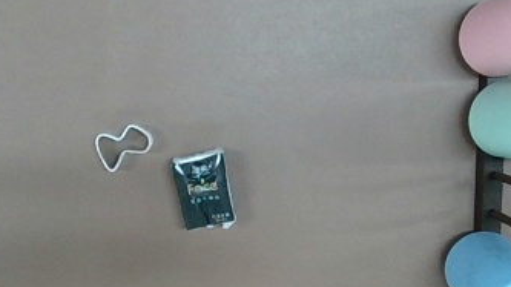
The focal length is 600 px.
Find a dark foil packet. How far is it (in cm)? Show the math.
Position in the image: (203, 189)
Edge pixels: (196, 153), (211, 227)
Size in the image = sqrt((211 - 196)**2 + (227 - 153)**2) = 76 px
Physical size ~ 7.6 cm
Depth = focal length * physical size / size in the image = 600 * 7.6 / 76 = 60.0 cm
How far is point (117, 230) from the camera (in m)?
0.629
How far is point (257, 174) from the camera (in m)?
0.619
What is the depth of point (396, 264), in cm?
63.1
